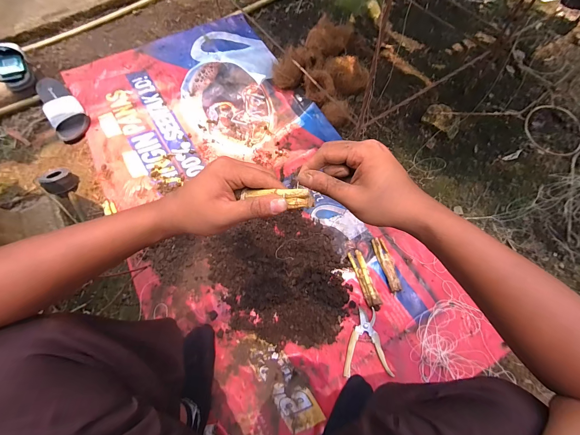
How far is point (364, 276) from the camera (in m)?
0.692
